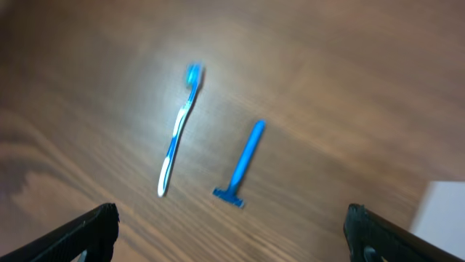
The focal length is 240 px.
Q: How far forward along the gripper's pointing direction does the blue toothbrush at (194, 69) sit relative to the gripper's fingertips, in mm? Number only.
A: 268
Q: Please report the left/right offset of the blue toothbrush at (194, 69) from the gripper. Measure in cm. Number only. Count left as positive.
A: 5.4
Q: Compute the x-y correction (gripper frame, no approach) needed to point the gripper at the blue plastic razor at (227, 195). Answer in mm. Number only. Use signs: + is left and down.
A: [7, 131]
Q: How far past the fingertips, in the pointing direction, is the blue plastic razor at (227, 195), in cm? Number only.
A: 16.2
